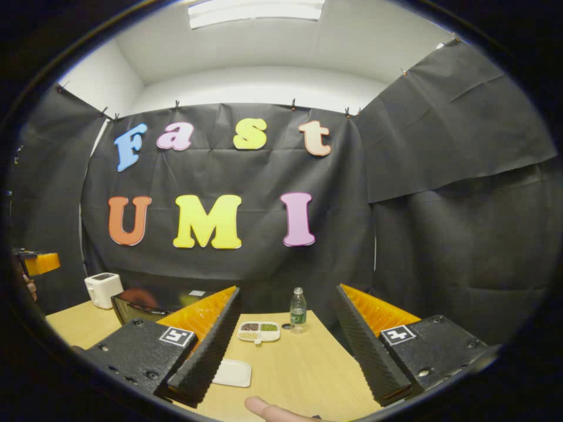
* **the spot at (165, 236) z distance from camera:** 83.3 cm
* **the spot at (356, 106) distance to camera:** 132.5 cm
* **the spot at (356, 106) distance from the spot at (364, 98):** 24.9 cm
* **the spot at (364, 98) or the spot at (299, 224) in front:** the spot at (299, 224)
